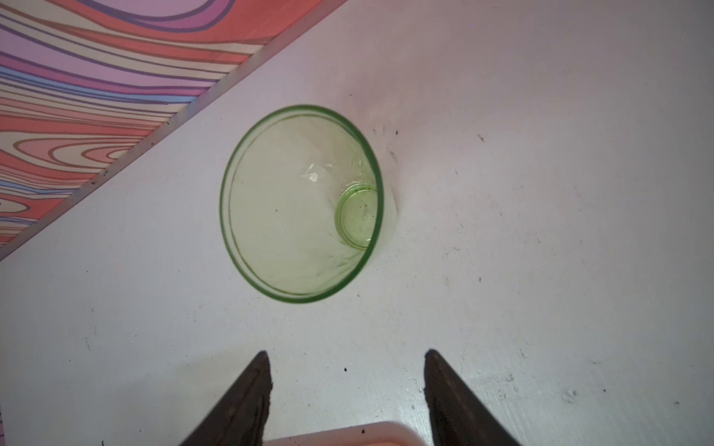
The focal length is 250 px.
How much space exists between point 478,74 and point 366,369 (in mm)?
274

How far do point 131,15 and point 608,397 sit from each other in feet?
1.683

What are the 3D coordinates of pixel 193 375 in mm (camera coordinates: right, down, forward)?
(-191, 181, 318)

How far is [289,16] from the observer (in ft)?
0.960

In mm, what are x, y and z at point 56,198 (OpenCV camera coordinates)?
(-509, -40, 441)

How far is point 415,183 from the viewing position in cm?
23.4

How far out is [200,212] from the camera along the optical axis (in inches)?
12.72

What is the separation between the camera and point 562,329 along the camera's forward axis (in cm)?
19.3

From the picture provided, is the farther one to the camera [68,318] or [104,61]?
[68,318]

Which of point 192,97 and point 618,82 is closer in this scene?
point 618,82

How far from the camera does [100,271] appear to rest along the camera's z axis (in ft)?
1.268

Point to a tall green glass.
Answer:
(301, 204)

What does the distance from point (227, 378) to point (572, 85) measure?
1.427ft

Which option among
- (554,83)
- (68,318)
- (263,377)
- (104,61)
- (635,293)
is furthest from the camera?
(68,318)

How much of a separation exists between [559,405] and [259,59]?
439 millimetres

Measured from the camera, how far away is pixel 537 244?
0.200 meters

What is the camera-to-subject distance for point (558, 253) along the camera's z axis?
19.5cm

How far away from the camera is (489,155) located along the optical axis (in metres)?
0.214
